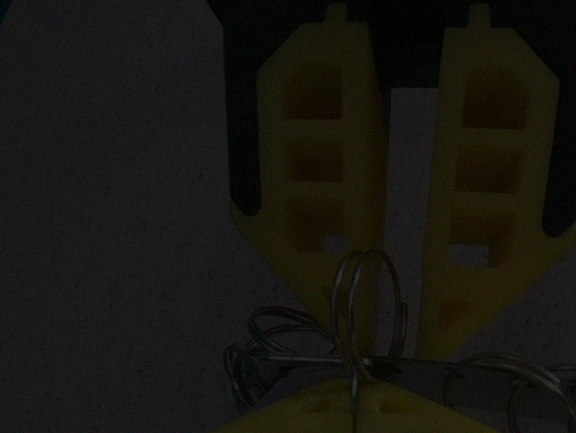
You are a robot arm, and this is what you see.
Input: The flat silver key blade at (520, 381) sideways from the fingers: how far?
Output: right 3.3 cm
